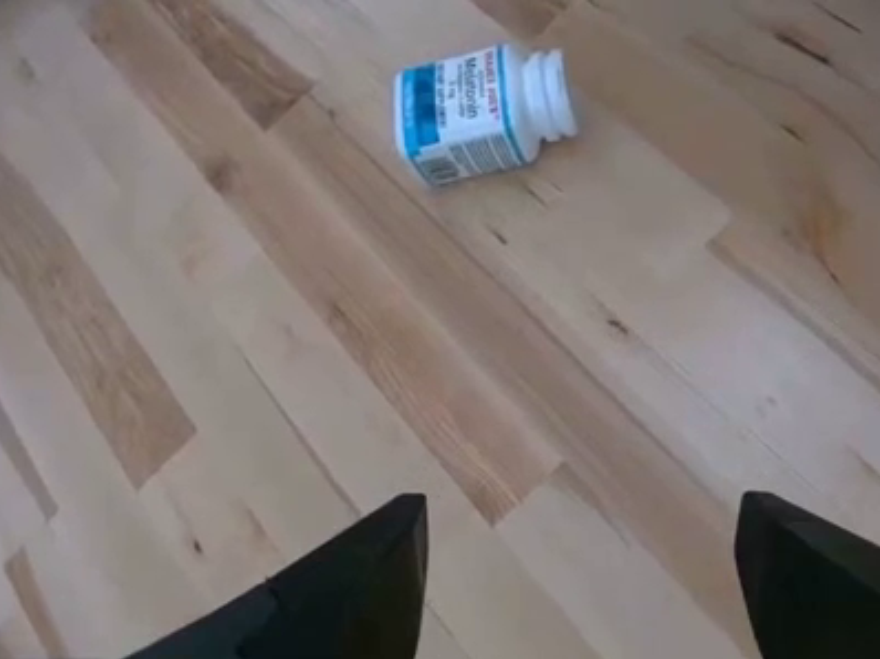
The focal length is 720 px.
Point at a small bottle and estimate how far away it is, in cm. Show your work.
Location: (483, 100)
Edges: (397, 132), (567, 92)
Size in pixels = sqrt((567 - 397)^2 + (132 - 92)^2) = 175 px
Actual size ≈ 8.1 cm
Distance = focal length * actual size / size in pixels = 720 * 8.1 / 175 = 33.3 cm
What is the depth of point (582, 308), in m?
0.333
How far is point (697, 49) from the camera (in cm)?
34.9
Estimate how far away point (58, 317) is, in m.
0.424
